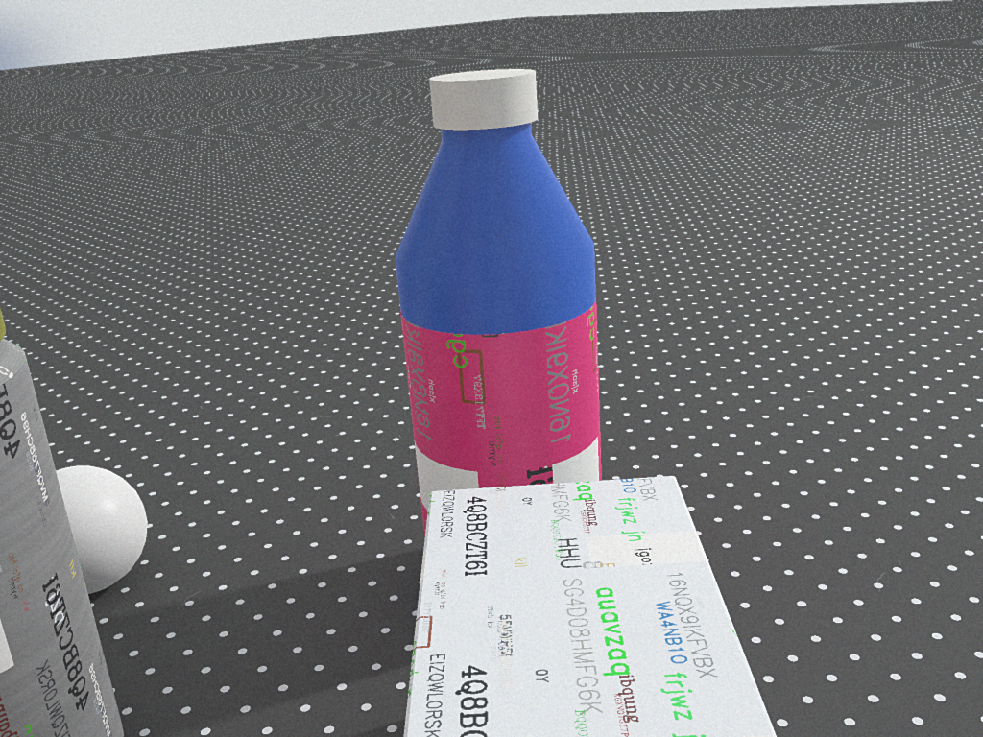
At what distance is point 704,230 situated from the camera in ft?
2.498

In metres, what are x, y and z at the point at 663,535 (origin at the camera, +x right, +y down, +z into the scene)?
(0.040, 0.039, 0.223)

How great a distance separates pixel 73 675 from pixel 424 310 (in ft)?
0.425

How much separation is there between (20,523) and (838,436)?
0.323 m

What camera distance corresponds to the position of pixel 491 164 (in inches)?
10.52

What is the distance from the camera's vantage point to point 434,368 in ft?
0.923

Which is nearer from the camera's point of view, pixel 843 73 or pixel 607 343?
pixel 607 343

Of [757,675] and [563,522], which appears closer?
[563,522]

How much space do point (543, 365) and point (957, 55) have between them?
1.991 m

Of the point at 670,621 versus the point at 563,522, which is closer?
the point at 670,621

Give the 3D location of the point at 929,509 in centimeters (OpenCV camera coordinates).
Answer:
(16.1, 5.2, 35.6)

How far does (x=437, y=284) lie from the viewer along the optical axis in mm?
270

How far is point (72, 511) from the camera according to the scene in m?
0.320

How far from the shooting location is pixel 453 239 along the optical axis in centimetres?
26.8

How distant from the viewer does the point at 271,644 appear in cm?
30.8

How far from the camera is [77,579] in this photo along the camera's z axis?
0.240 metres

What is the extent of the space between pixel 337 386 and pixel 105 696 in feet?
0.883
